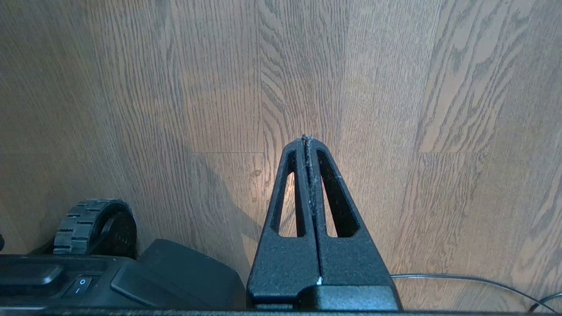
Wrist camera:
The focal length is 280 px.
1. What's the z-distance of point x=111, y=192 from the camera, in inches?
About 20.6 inches from the camera.
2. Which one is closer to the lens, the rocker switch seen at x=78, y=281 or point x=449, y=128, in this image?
I'd say the rocker switch seen at x=78, y=281.
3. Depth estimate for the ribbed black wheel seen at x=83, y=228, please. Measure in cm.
The ribbed black wheel seen at x=83, y=228 sits about 42.6 centimetres away.
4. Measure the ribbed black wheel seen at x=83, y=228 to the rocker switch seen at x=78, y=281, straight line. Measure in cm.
About 11.3 centimetres, straight-line.
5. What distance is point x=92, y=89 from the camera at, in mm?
Around 445 millimetres.
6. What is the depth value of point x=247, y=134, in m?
Estimated at 0.464 metres.
